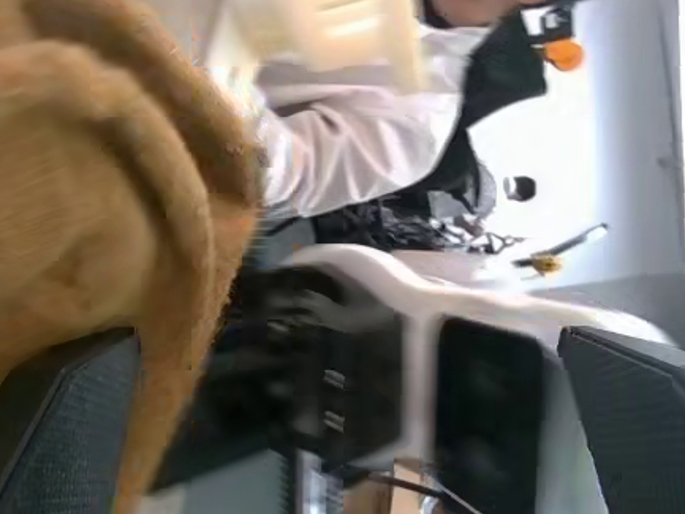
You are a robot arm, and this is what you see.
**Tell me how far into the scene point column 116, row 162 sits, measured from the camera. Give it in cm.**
Depth: 8.4cm.

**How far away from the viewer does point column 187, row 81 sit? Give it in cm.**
The depth is 10.0cm.

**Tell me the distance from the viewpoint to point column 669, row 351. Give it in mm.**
It's roughly 82mm from the lens.

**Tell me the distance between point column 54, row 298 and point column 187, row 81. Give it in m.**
Around 0.040m, point to point.

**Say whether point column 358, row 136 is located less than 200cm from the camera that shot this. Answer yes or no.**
Yes

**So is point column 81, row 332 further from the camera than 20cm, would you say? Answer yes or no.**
No

